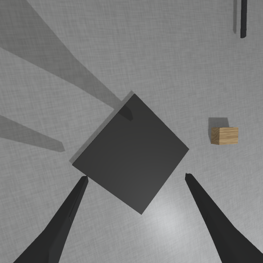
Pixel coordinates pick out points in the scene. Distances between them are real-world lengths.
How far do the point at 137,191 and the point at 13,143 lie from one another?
5.22 inches

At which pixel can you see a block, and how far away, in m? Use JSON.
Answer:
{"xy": [224, 135], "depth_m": 0.189}

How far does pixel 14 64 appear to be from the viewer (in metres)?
0.127

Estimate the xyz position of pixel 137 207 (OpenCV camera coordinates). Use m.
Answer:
(0.007, 0.088, 0.166)

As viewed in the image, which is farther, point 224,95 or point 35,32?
point 224,95

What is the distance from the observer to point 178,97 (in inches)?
7.07

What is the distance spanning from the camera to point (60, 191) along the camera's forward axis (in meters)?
0.144

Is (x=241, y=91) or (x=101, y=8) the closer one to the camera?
(x=101, y=8)

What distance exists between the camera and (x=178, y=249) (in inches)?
7.55

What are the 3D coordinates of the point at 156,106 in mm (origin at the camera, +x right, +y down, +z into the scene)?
(29, -29, 171)

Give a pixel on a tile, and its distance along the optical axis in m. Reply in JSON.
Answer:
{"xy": [133, 155], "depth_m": 0.161}

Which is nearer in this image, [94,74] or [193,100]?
[94,74]

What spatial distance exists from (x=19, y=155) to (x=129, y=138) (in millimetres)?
105

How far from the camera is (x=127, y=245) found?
0.169 meters

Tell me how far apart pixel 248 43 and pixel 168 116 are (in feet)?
0.556

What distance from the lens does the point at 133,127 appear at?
16.0 centimetres

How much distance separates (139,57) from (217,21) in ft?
0.415

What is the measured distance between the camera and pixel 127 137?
0.158m

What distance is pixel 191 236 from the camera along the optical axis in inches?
7.79
